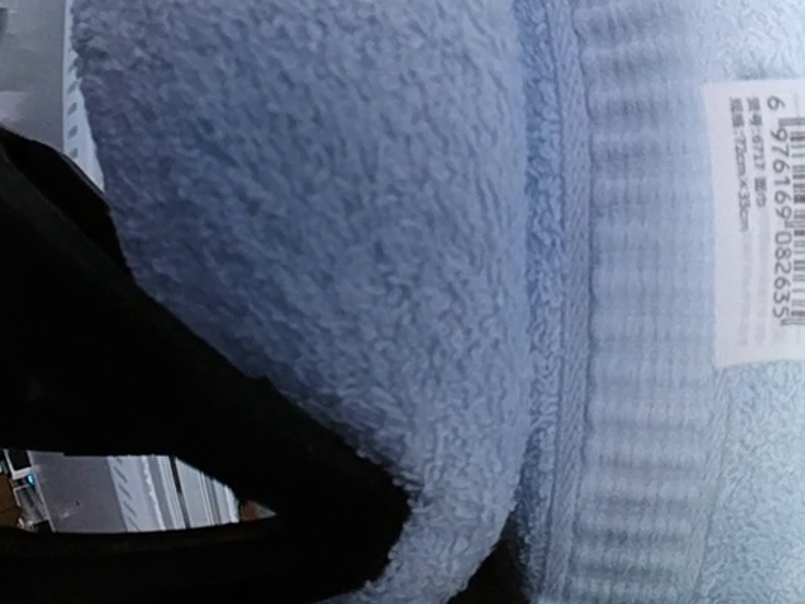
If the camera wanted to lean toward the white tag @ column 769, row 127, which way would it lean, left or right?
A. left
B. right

B

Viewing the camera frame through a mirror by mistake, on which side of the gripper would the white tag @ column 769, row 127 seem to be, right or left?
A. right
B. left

B

